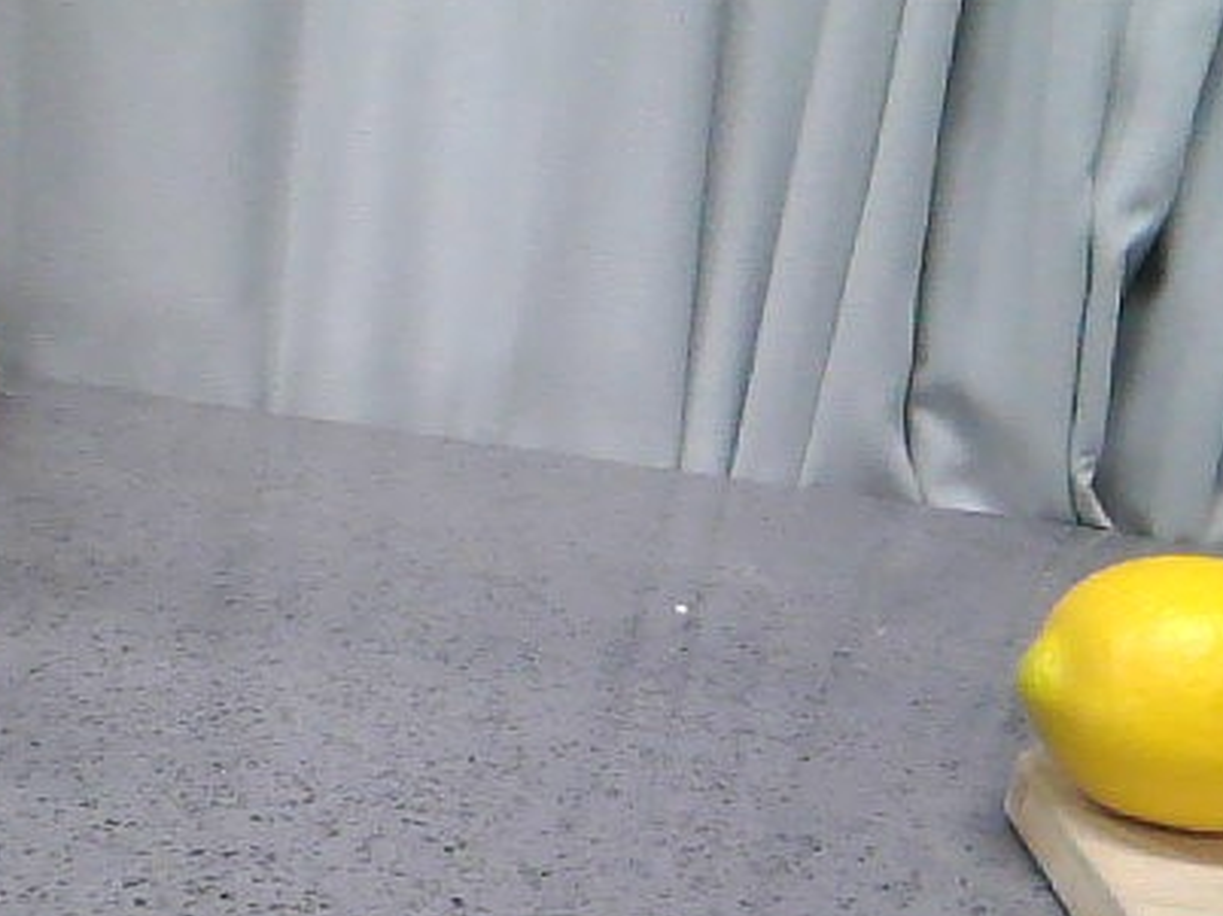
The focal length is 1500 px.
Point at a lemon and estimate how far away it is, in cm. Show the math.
Pixel: (1206, 692)
Edges: (1210, 558), (1210, 829)
Apparent size = 829 - 558 = 271 px
Real size: about 6.3 cm
Depth = focal length * real size / apparent size = 1500 * 6.3 / 271 = 34.9 cm
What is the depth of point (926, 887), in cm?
35.8
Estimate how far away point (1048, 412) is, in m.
0.692
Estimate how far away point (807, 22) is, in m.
0.647
